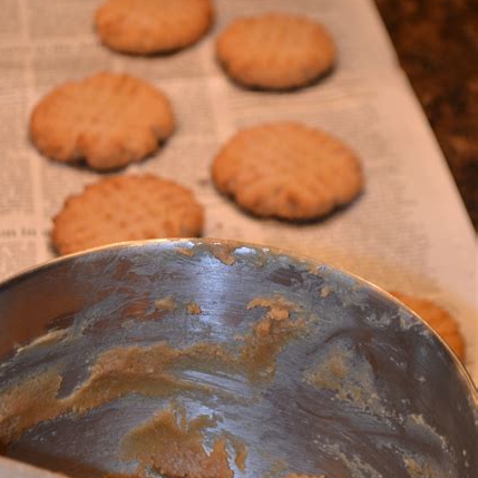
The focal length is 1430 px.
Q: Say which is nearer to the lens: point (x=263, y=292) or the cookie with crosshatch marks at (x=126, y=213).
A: Point (x=263, y=292)
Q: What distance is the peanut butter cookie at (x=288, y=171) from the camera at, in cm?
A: Roughly 63.8 centimetres
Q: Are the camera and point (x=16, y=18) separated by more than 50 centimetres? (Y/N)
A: Y
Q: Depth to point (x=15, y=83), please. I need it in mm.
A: Roughly 690 millimetres
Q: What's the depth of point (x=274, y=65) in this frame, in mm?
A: Roughly 689 millimetres
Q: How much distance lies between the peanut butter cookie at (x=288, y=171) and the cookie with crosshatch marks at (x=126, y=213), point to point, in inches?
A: Roughly 3.0 inches
